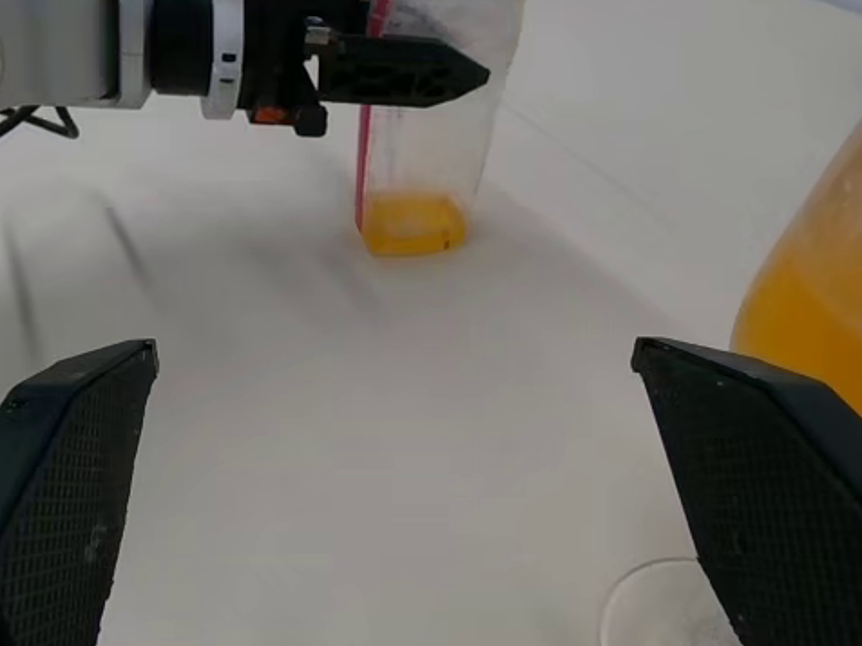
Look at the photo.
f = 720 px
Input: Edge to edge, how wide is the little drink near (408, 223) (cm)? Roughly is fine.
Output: 3
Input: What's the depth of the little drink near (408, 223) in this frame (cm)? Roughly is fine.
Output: 35
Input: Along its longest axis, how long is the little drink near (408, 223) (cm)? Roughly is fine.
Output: 5
